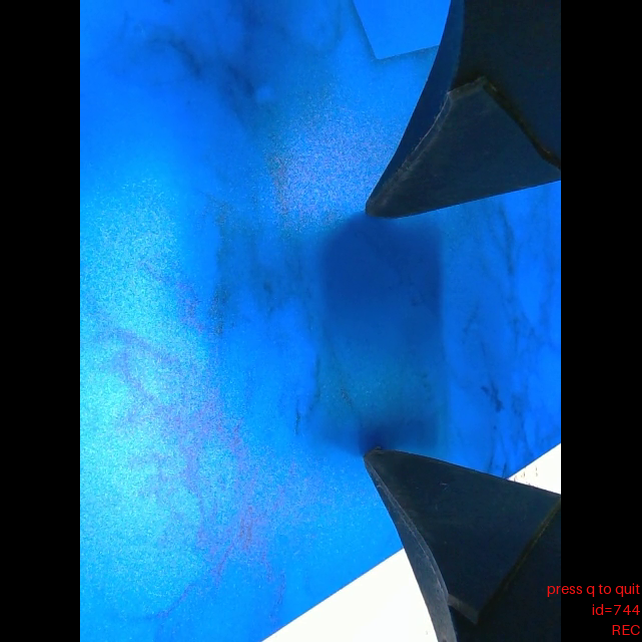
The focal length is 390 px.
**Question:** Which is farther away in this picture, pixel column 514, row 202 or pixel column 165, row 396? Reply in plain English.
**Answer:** That's pixel column 514, row 202.

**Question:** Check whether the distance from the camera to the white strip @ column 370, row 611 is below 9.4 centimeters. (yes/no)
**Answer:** no

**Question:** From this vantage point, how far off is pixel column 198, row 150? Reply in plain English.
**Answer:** The depth is 13.7 centimeters.

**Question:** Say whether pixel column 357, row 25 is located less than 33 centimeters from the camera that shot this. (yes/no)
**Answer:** yes

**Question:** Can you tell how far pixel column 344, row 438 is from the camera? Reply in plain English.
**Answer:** It's 14.9 centimeters away.

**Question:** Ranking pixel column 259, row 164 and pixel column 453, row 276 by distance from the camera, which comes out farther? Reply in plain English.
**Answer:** Pixel column 453, row 276 is further away.

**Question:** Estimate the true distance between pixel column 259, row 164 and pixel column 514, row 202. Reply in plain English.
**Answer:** Close to 11.5 centimeters.

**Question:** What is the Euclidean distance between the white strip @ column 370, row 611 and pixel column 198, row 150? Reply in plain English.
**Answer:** Best guess: 18.3 centimeters.

